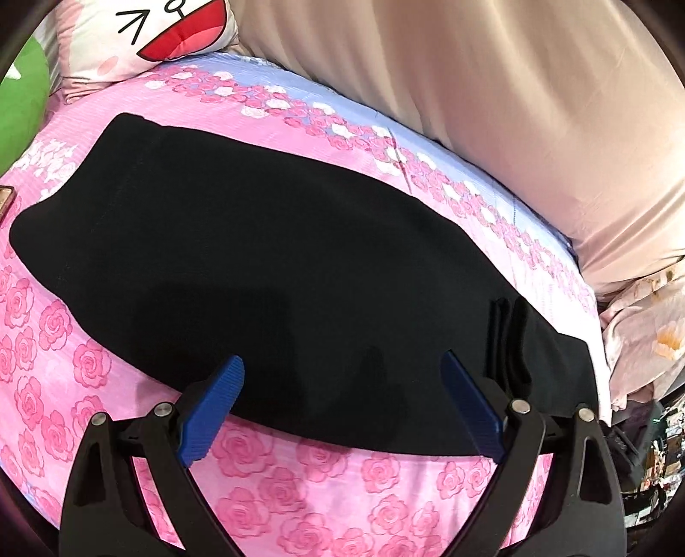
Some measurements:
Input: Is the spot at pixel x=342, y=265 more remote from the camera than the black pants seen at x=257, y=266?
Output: yep
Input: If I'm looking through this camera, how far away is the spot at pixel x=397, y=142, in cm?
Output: It's roughly 38.9 centimetres from the lens.
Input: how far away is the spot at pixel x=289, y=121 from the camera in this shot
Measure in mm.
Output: Looks like 299 millimetres.
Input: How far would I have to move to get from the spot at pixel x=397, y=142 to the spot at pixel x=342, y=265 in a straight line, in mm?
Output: Best guess: 313 millimetres.
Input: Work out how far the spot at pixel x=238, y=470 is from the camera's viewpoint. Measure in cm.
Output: That's 10.7 centimetres.
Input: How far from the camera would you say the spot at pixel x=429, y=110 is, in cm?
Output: Its depth is about 38.2 centimetres.
